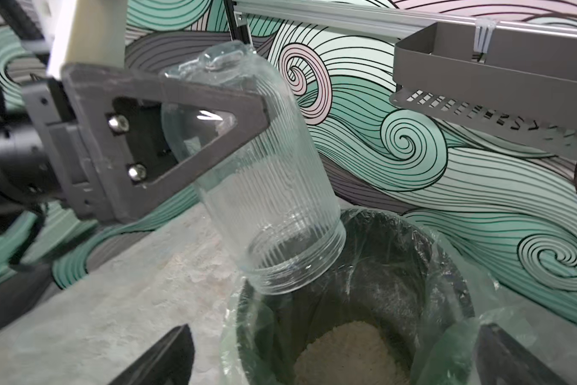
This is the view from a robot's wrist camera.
Operator: Give me the in-plane correction for aiming the gripper at the oatmeal at x=350, y=363. I need it in centimeters.
Robot: Right by 2.9 cm, then down by 32.7 cm
Operator: Determine the axial distance between the fingertips and the jar at x=266, y=207. I need it in centimeters.
Robot: 8.0 cm
Operator: Is the target, the jar at x=266, y=207, left or right of where the fingers are?
Robot: Left
Operator: Give the along-axis distance from the fingertip plane to the oatmeal at x=350, y=363. I need it in centimeters.
Robot: 20.0 cm
